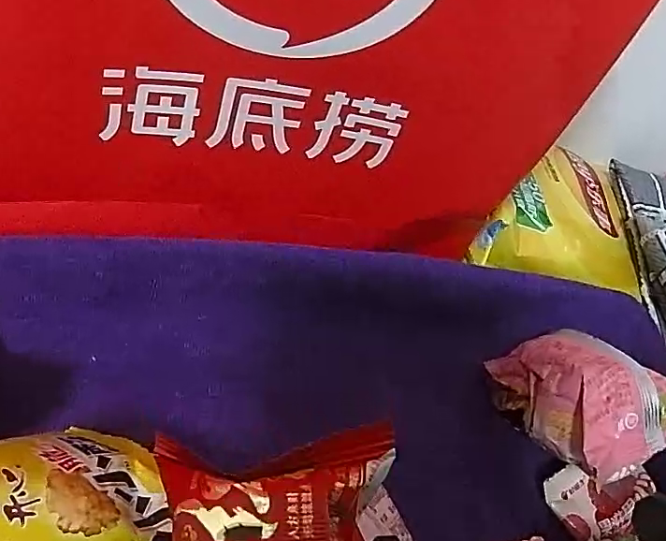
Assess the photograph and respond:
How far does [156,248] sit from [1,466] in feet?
0.338

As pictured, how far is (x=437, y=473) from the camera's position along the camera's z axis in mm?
206

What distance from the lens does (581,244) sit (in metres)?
0.291

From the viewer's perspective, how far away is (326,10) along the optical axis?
0.492 ft

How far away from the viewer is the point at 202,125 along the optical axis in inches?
6.72

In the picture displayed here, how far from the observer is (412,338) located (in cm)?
24.1

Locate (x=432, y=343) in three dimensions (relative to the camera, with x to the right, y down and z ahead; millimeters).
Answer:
(43, 30, 243)

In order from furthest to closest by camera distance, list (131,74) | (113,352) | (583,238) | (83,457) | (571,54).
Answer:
(583,238) > (113,352) > (571,54) > (131,74) > (83,457)

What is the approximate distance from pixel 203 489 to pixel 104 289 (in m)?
0.112

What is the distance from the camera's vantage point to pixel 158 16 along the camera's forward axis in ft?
0.460

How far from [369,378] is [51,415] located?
4.72 inches

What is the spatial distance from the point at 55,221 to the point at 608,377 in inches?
8.05

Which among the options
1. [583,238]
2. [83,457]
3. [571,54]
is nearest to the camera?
[83,457]

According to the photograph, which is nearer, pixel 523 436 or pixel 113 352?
pixel 113 352

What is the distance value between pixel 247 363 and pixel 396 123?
0.101 m

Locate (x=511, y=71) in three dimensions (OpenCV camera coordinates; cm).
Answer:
(5.8, -6.7, 17.5)

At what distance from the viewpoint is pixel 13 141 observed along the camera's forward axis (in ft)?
0.506

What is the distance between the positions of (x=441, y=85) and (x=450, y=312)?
0.105 metres

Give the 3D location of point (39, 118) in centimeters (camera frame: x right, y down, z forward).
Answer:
(-8.4, -4.9, 15.2)

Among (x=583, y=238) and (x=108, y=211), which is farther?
(x=583, y=238)

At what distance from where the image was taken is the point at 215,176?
7.34 inches

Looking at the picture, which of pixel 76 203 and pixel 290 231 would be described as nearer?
pixel 76 203

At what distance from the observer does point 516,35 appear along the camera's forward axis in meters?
0.165
